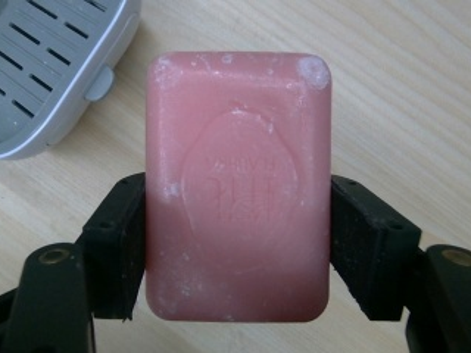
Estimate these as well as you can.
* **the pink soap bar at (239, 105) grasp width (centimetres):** 5.0
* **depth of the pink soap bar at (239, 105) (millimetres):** 85
